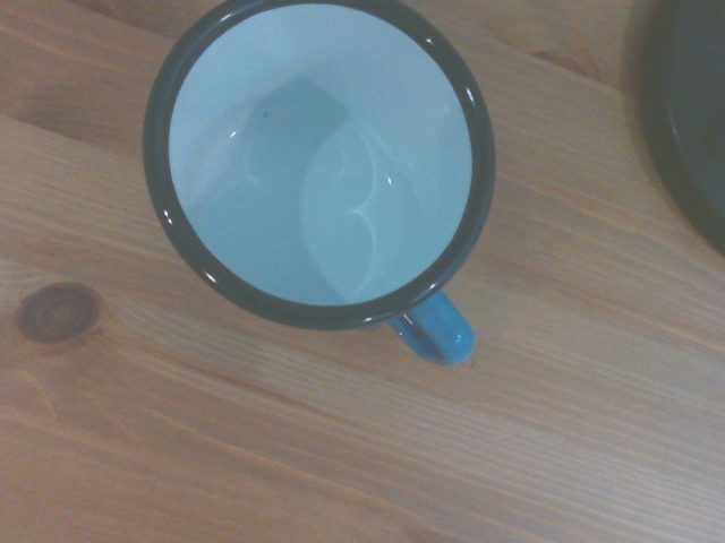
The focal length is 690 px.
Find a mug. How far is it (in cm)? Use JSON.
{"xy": [318, 136], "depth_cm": 25.5}
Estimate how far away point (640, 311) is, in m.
0.275
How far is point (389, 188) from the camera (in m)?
0.258
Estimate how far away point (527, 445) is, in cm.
26.2
